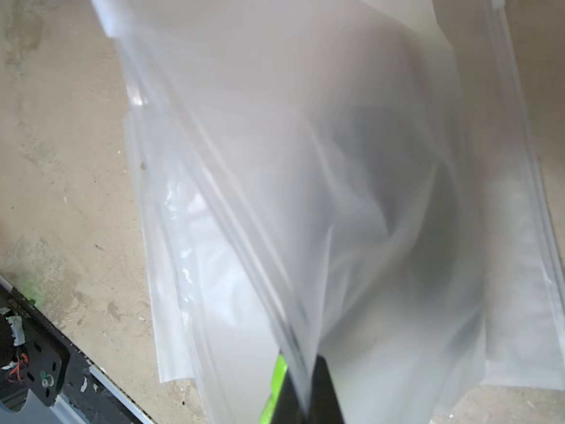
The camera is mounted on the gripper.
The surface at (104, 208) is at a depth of three hundred sixty-nine millimetres.
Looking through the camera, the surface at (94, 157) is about three hundred sixty-nine millimetres away.
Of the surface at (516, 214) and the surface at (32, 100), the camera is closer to the surface at (516, 214).
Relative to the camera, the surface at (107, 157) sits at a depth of three hundred sixty-one millimetres.
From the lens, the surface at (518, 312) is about two hundred two millimetres away.
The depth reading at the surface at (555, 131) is one hundred eighty-four millimetres.
